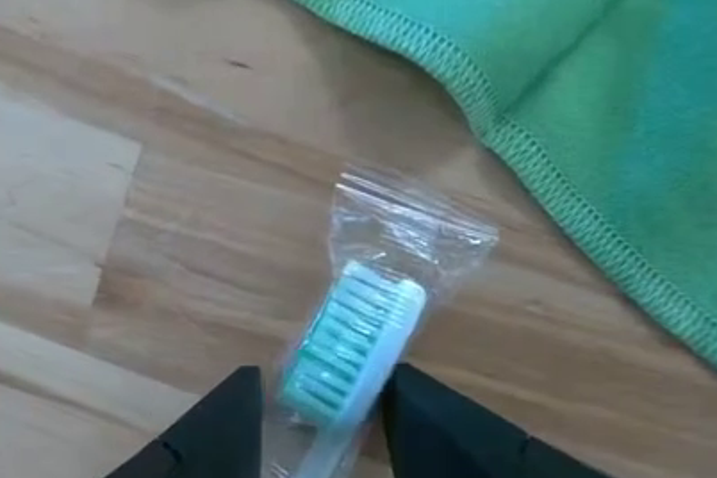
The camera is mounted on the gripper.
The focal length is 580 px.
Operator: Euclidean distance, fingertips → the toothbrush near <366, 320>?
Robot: 16 mm
